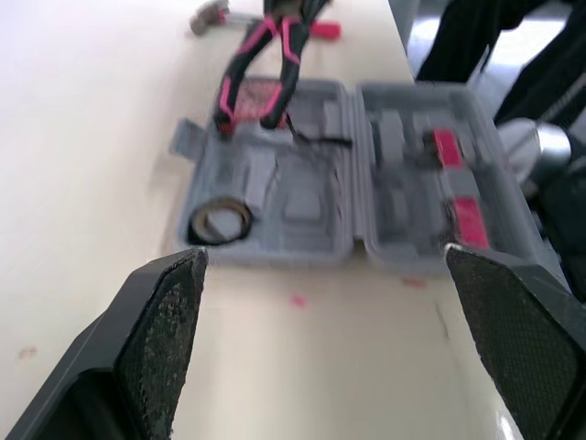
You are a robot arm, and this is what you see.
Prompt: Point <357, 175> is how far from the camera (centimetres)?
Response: approximately 26.5 centimetres

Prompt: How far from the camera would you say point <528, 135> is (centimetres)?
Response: approximately 37.5 centimetres

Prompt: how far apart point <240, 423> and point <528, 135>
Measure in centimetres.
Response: approximately 38.6 centimetres

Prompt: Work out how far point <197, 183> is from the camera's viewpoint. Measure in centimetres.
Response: approximately 26.7 centimetres

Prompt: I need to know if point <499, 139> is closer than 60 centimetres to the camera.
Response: yes

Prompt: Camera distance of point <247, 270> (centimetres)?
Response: approximately 23.7 centimetres

